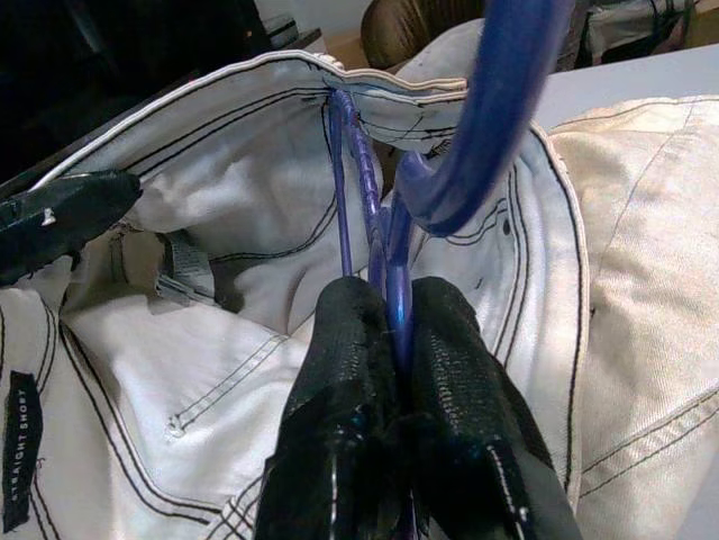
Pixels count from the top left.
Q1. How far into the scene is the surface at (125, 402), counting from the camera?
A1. The surface at (125, 402) appears at a camera distance of 21.9cm.

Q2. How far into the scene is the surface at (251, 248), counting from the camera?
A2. The surface at (251, 248) appears at a camera distance of 27.9cm.

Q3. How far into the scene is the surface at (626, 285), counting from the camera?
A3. The surface at (626, 285) appears at a camera distance of 21.1cm.

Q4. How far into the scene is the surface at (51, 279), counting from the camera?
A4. The surface at (51, 279) appears at a camera distance of 22.4cm.

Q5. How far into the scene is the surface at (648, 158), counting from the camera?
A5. The surface at (648, 158) appears at a camera distance of 26.2cm.

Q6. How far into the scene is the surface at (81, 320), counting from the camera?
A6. The surface at (81, 320) appears at a camera distance of 23.2cm.

